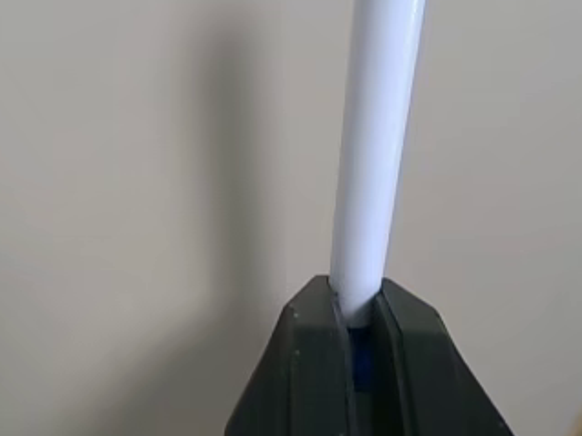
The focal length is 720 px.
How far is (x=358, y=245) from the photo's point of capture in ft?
0.376

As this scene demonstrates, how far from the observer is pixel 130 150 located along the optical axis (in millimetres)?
146

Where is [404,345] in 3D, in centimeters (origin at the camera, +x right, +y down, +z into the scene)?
(1.6, 1.9, 10.3)

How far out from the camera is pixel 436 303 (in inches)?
6.76

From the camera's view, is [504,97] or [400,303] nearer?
[400,303]

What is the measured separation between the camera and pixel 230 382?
0.546 ft

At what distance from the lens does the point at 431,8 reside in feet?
0.492

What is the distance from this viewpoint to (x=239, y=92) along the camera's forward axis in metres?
0.147

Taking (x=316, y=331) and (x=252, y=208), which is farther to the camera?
(x=252, y=208)

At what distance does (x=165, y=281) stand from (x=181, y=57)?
1.87 inches

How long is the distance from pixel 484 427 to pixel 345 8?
0.090 m

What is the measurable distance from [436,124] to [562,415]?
0.091 meters

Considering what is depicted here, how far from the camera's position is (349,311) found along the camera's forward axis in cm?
12.0

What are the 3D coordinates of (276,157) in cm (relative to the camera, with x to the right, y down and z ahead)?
(-0.3, -1.2, 15.3)

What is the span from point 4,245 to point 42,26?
0.146 ft

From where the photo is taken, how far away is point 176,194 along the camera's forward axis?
150mm

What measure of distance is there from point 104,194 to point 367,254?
0.199ft

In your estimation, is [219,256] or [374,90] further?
[219,256]

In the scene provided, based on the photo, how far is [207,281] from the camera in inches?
6.21

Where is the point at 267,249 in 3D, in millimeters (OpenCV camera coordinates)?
(-5, 7, 158)

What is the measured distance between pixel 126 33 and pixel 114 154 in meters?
0.024
